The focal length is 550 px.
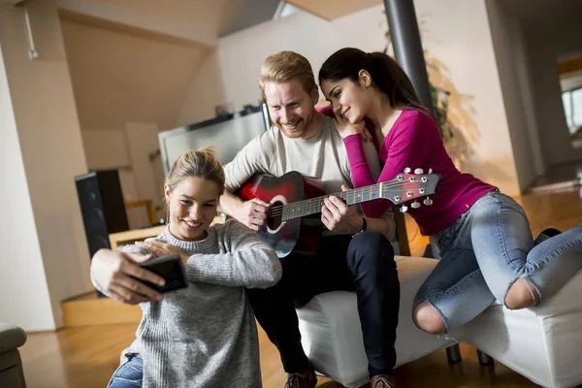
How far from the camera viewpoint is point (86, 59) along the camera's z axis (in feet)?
17.4

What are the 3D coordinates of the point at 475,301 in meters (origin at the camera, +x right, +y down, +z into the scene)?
(0.47, 0.27, 1.39)

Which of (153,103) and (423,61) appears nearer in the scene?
(423,61)

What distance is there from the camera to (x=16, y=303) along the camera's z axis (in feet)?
12.7

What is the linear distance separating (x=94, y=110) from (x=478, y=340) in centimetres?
515

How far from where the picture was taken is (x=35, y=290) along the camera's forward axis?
3826mm

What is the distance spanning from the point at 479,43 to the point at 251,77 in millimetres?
2604

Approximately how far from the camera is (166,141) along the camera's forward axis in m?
3.95

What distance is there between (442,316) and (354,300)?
26cm

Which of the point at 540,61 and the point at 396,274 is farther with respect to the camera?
the point at 540,61

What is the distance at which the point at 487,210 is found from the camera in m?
1.43

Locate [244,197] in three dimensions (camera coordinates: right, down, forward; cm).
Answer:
(-16, 1, 185)

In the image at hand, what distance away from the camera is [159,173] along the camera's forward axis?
6.55 meters

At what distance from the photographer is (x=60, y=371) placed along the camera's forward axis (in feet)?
8.73

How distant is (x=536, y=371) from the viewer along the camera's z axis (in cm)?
131

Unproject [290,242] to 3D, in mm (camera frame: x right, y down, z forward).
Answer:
(-1, 146, 1639)

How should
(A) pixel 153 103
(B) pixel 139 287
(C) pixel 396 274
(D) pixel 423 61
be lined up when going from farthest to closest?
(A) pixel 153 103
(D) pixel 423 61
(C) pixel 396 274
(B) pixel 139 287

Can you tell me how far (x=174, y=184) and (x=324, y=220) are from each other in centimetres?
41

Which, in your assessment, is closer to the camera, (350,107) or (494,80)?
(350,107)

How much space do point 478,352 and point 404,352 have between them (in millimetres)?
242

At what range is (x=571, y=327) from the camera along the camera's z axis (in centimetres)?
126

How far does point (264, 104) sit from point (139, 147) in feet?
10.4

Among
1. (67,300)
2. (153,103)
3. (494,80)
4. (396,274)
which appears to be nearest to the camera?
(396,274)
